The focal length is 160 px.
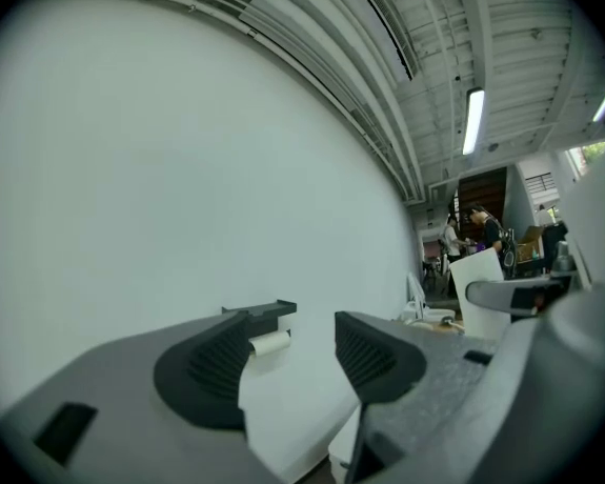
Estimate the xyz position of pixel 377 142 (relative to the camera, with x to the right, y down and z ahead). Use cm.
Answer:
(90.4, -118.5, 160.5)

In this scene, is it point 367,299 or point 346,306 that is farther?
point 367,299

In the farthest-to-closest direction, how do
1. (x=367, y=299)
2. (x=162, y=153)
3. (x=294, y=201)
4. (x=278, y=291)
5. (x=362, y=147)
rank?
(x=362, y=147), (x=367, y=299), (x=294, y=201), (x=278, y=291), (x=162, y=153)

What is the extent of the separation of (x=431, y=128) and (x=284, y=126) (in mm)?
2290

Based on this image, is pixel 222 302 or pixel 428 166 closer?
pixel 222 302

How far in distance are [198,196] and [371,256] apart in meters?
1.120

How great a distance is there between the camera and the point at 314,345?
54.9cm

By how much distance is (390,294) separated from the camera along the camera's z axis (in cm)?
137.7

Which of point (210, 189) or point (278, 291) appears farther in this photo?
point (278, 291)

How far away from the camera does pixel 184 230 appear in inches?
12.41

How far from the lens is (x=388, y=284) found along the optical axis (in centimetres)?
136.6

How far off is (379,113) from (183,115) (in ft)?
4.980

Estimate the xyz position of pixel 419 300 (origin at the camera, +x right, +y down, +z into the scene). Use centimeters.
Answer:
(116.9, 59.5, 134.8)

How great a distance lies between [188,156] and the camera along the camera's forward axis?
0.331 meters

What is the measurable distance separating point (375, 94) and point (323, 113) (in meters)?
0.588

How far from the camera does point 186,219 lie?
1.054 feet

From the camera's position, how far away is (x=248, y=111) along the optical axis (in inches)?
19.47

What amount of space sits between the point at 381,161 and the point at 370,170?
91.6 cm

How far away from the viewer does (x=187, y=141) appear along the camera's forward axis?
329mm

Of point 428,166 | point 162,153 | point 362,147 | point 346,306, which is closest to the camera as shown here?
point 162,153

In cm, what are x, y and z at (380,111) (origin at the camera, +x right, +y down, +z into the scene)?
(69.8, -115.2, 107.0)

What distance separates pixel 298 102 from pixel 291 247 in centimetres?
88.8

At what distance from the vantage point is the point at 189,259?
31.6 centimetres
